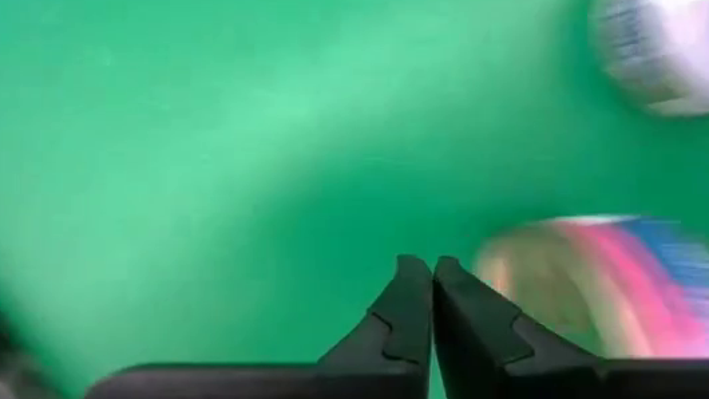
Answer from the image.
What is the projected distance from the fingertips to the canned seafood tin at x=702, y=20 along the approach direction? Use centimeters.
7.6
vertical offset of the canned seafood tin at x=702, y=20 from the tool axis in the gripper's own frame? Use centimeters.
6.5 up
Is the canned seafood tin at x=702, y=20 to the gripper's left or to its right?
right
